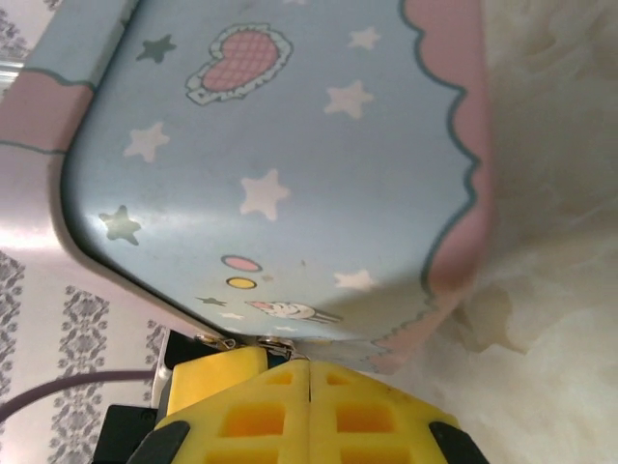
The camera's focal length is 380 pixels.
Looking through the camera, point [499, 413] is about 152 millimetres away.
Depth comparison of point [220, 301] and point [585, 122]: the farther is point [585, 122].
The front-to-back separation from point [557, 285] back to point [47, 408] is 476 millimetres.
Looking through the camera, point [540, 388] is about 132 millimetres away.
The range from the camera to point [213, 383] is 112 millimetres.
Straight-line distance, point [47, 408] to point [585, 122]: 767 millimetres.
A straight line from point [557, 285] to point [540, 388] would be 38 millimetres long.
